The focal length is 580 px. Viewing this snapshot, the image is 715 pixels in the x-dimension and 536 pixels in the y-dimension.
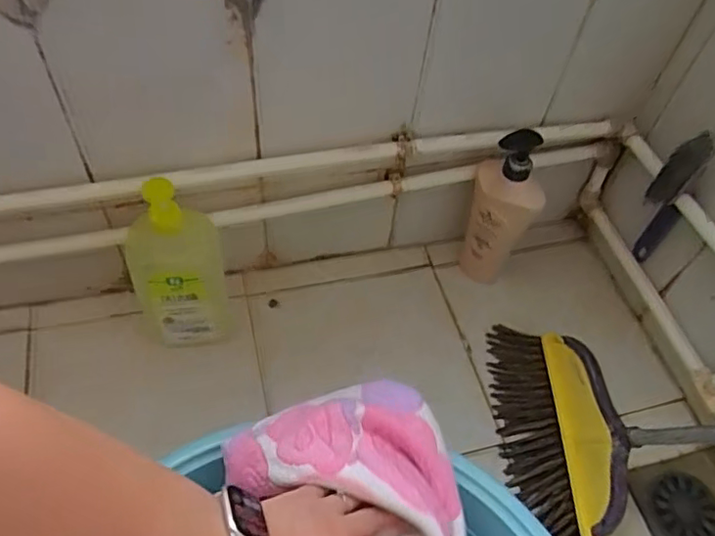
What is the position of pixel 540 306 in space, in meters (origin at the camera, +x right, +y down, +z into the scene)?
(0.293, 0.062, 0.922)

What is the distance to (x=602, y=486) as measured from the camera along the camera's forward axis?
2.266 ft

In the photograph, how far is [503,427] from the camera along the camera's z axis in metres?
0.79

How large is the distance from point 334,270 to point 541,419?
379mm

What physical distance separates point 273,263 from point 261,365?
16.7cm

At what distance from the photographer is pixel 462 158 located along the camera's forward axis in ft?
2.63

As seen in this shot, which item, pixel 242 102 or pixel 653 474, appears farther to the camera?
pixel 653 474

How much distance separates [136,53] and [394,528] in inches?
20.37

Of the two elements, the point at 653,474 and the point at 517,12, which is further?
the point at 653,474

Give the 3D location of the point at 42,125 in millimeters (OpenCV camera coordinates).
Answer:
(-328, -148, 601)

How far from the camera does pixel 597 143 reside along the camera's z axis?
858 mm

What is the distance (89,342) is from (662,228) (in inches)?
32.65

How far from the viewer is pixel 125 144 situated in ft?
2.12

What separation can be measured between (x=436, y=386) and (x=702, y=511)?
1.236 ft

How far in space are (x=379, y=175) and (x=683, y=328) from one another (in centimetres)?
48.9

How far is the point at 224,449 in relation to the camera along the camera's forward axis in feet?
1.81

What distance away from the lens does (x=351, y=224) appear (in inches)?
34.91

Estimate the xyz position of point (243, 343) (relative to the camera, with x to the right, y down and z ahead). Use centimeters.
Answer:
(-16.4, 10.8, 82.4)

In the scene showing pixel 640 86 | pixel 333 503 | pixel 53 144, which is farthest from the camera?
pixel 640 86

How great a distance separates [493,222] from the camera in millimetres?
798

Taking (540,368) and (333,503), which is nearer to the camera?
(333,503)

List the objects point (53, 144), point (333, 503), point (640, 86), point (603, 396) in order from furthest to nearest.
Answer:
point (640, 86) > point (603, 396) > point (53, 144) > point (333, 503)

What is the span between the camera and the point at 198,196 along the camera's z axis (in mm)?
718
